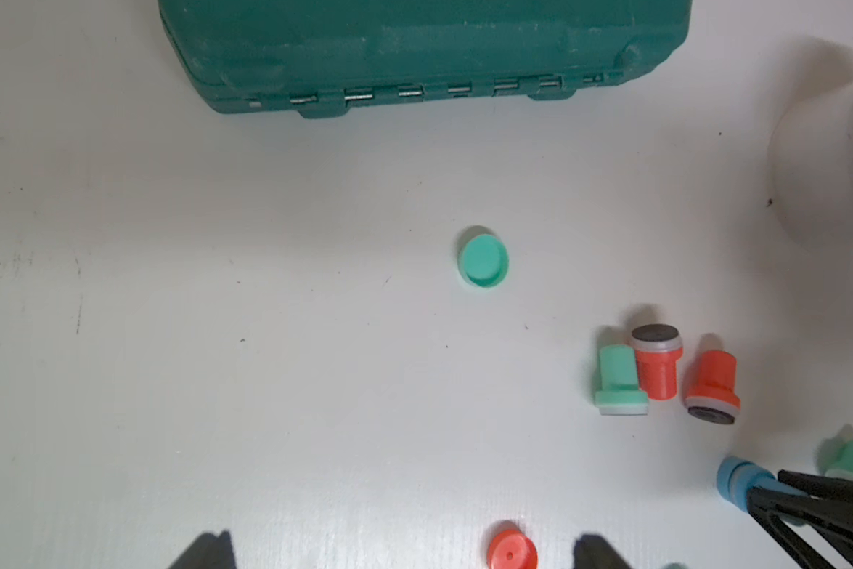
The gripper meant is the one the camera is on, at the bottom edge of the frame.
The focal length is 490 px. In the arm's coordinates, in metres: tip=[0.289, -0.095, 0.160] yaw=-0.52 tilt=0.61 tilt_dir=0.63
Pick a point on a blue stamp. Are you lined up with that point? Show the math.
Blue stamp: at (736, 481)
Spot straight below the gripper: (317, 421)
Offset right in the picture: about 0.240 m
Offset up in the picture: about -0.041 m
Picture right, in the arm's axes = (cos(yaw), sin(yaw)) = (cos(-0.52), sin(-0.52)) = (0.868, -0.497)
Picture up, in the arm's axes = (-sin(yaw), cos(yaw)) = (0.497, 0.868)
Move = offset right * picture right + offset up * picture up = 0.240 * (0.868, -0.497) + (-0.041) * (0.497, 0.868) = (0.188, -0.155) m
New position = tip + move = (0.289, -0.095) + (0.188, -0.155) = (0.477, -0.250) m
Length of the move = sqrt(0.188^2 + (-0.155)^2) = 0.244 m
Lined up (within 0.02 m)? 0.244 >= 0.02, so no
